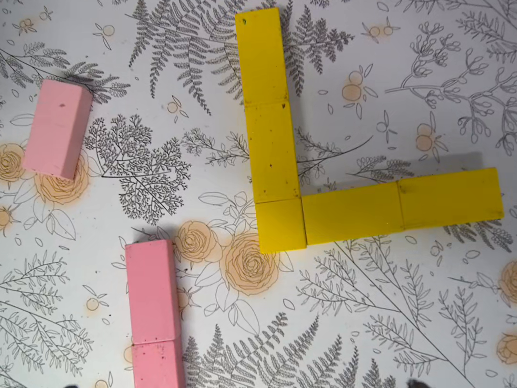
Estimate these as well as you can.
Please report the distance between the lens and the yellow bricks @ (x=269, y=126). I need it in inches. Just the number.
8.4
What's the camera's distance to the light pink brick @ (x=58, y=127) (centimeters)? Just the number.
22.5
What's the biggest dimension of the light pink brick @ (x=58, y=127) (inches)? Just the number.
2.4
